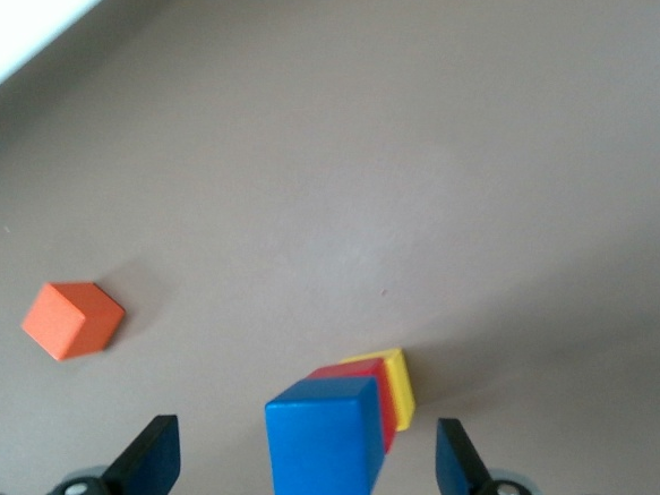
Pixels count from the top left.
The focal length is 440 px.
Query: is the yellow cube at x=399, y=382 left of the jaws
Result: no
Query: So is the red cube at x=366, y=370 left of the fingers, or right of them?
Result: right
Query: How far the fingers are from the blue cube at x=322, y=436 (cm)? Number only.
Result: 4.2
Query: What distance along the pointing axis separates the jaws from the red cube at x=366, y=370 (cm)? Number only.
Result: 9.6
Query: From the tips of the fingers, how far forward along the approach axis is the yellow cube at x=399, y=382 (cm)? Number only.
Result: 13.1
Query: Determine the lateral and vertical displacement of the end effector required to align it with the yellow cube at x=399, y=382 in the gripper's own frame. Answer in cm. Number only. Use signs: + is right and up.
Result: (5.1, -3.2)
